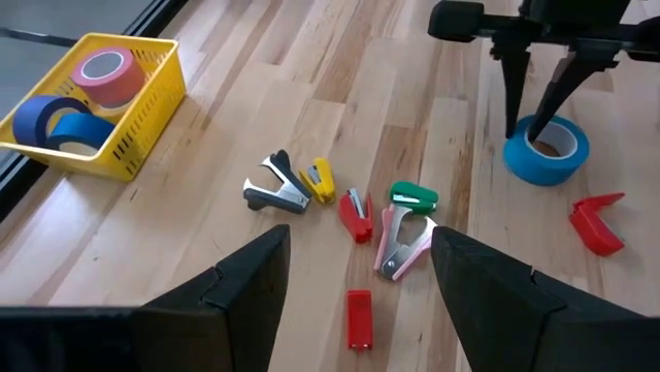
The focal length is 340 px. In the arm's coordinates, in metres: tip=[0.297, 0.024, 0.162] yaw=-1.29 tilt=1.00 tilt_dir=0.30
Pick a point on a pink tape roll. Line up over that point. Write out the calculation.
Pink tape roll: pixel (108, 73)
Going straight down, the gripper lands at: (356, 347)
Error right in the image ~ -0.235 m
Error up in the image ~ 0.236 m
Image right, in the arm's axes = (cos(yaw), sin(yaw)) = (cos(-1.29), sin(-1.29)) = (0.277, -0.961)
Image up, in the arm's axes = (-sin(yaw), cos(yaw)) = (0.961, 0.277)
Move = error right * image right + error up * image up = -0.235 * (0.277, -0.961) + 0.236 * (0.961, 0.277) = (0.162, 0.291) m
Target = tip + move = (0.297, 0.024) + (0.162, 0.291) = (0.459, 0.315) m
Distance to move = sqrt(0.162**2 + 0.291**2) = 0.333 m
Lined up to begin with (within 0.02 m)? 0.333 >= 0.02, so no
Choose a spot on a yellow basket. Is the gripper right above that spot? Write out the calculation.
Yellow basket: pixel (118, 160)
Going straight down, the gripper lands at: (356, 347)
Error right in the image ~ -0.204 m
Error up in the image ~ 0.145 m
Image right, in the arm's axes = (cos(yaw), sin(yaw)) = (cos(-1.29), sin(-1.29)) = (0.277, -0.961)
Image up, in the arm's axes = (-sin(yaw), cos(yaw)) = (0.961, 0.277)
Move = error right * image right + error up * image up = -0.204 * (0.277, -0.961) + 0.145 * (0.961, 0.277) = (0.083, 0.236) m
Target = tip + move = (0.297, 0.024) + (0.083, 0.236) = (0.380, 0.260) m
Distance to move = sqrt(0.083**2 + 0.236**2) = 0.250 m
Lined up (within 0.02 m)? 0.250 >= 0.02, so no
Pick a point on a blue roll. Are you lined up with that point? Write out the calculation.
Blue roll: pixel (541, 169)
Going straight down, the gripper lands at: (356, 347)
Error right in the image ~ 0.159 m
Error up in the image ~ 0.129 m
Image right, in the arm's axes = (cos(yaw), sin(yaw)) = (cos(-1.29), sin(-1.29)) = (0.277, -0.961)
Image up, in the arm's axes = (-sin(yaw), cos(yaw)) = (0.961, 0.277)
Move = error right * image right + error up * image up = 0.159 * (0.277, -0.961) + 0.129 * (0.961, 0.277) = (0.168, -0.117) m
Target = tip + move = (0.297, 0.024) + (0.168, -0.117) = (0.465, -0.093) m
Distance to move = sqrt(0.168**2 + (-0.117)**2) = 0.205 m
Lined up (within 0.02 m)? 0.205 >= 0.02, so no
